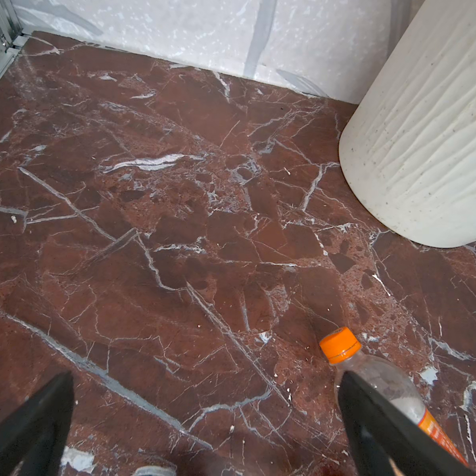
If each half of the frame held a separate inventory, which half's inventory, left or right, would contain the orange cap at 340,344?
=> right
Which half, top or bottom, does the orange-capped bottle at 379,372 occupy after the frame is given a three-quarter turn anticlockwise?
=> bottom
